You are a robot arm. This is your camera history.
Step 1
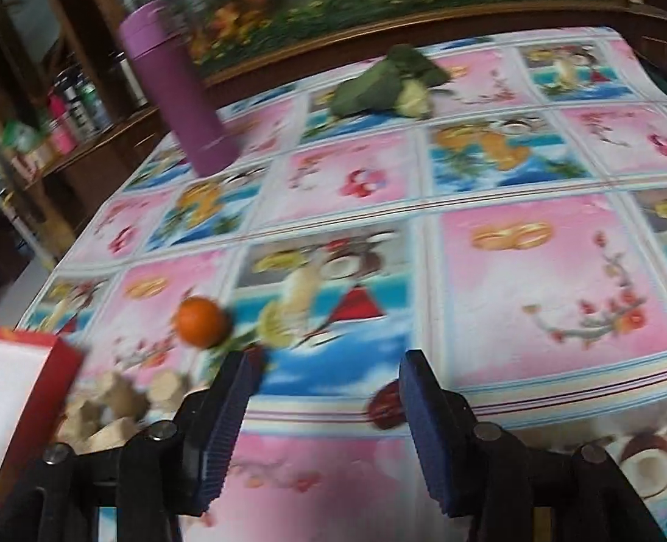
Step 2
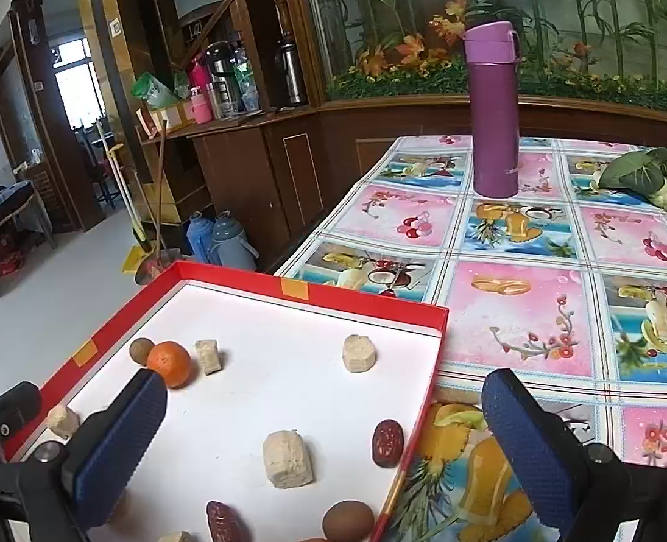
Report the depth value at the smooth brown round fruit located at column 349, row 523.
approx. 5.9 in
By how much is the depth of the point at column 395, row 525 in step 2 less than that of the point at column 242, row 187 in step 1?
8.4 in
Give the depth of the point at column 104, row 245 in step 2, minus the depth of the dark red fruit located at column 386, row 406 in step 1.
98.7 in
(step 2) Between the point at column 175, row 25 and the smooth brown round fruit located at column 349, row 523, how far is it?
approx. 94.3 in
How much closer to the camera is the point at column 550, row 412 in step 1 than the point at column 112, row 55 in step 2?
56.9 in
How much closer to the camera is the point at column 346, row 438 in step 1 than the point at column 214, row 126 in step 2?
53.4 in
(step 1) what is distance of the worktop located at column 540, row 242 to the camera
approx. 7.9 in
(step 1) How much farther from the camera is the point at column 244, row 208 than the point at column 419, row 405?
approx. 9.6 in
